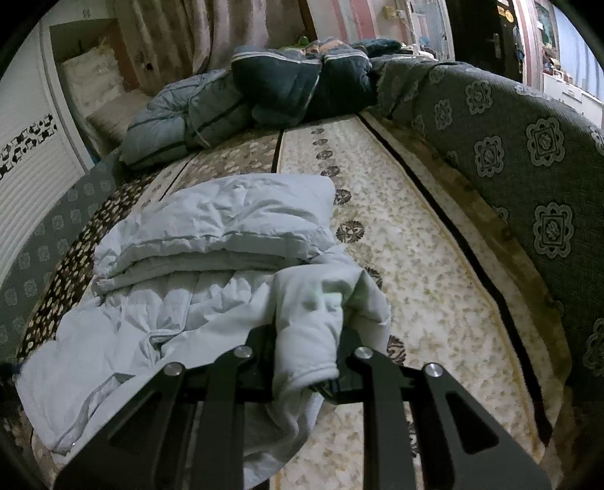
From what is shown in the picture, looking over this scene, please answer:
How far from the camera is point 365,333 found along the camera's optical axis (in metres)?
0.122

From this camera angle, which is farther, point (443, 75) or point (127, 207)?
point (127, 207)

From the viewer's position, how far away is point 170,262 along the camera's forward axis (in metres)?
0.293

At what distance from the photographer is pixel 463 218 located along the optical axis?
1.004ft

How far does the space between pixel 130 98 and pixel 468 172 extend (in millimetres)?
2263

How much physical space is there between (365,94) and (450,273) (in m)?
0.770

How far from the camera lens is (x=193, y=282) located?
29.5 cm

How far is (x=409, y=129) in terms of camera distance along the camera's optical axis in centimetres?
53.8

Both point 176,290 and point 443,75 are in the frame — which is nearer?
point 176,290

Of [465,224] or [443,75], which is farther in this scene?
[443,75]

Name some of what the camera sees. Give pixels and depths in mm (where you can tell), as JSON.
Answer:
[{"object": "pale grey quilted padded jacket", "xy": [196, 264], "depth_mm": 292}, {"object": "patterned sofa seat", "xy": [415, 264], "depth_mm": 287}, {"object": "dark grey backrest", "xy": [528, 151]}]

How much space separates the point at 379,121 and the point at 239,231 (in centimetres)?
63.7

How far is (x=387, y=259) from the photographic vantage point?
1.010ft

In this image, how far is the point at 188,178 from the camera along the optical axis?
724mm

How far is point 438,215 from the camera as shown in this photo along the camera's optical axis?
1.087ft

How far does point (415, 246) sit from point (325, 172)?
28.8 cm

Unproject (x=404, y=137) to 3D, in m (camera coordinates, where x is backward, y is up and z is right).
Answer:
(-0.524, 0.293, 0.269)

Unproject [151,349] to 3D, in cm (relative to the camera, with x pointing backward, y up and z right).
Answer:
(-21.2, -12.0, -17.7)
